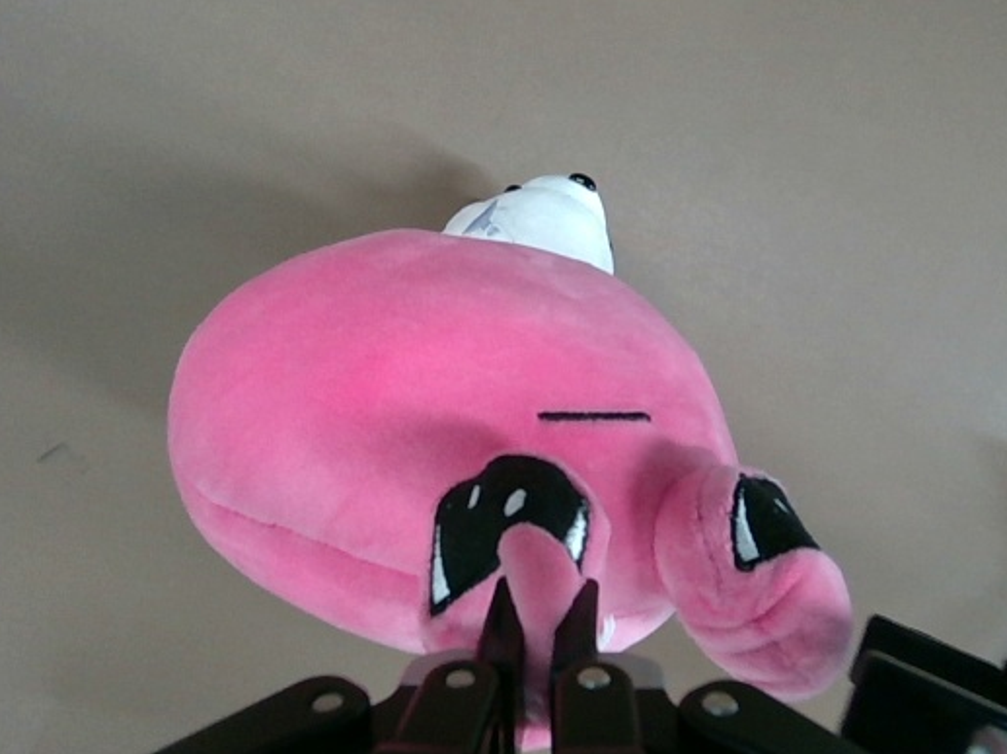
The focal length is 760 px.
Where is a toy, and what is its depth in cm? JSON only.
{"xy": [419, 415], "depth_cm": 19.1}
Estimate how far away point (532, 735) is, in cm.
13.3
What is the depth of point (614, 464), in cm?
19.1
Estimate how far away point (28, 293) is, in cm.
45.5
